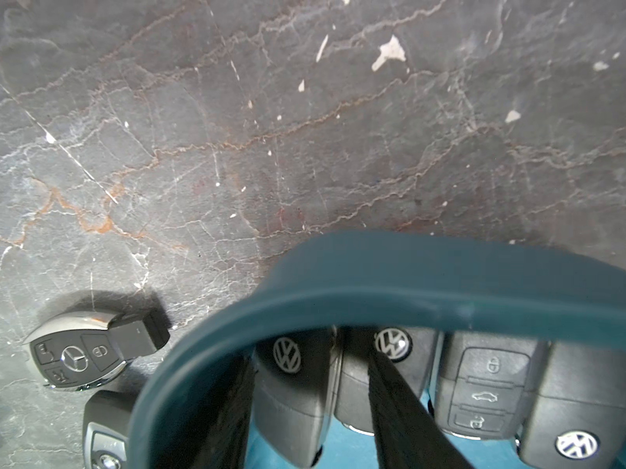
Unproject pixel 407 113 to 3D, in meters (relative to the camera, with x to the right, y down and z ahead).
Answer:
(0.033, -0.039, 0.090)

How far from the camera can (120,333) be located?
11.5cm

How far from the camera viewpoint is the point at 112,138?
0.338 ft

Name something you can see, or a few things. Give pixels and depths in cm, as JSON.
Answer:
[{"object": "chrome-edged key", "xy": [74, 360], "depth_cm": 12.0}, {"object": "worktop", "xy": [301, 121], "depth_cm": 9.4}, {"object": "black key fob", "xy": [286, 385], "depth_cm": 9.6}]

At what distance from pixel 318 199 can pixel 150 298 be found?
0.092m

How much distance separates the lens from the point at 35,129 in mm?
105

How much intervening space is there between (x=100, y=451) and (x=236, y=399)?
11.8cm

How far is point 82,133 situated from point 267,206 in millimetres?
80

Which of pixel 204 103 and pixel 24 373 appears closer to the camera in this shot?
pixel 204 103

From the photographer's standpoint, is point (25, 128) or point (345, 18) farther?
point (25, 128)

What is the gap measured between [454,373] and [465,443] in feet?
0.169

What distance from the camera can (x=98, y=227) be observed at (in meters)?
0.116

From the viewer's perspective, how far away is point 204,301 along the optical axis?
12.1 cm

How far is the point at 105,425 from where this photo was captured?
12.7 cm

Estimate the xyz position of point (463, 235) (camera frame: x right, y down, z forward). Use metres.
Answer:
(0.057, 0.000, 0.101)

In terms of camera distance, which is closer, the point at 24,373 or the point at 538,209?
the point at 538,209

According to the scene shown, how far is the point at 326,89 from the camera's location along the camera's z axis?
0.296 feet

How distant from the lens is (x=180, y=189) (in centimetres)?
10.7
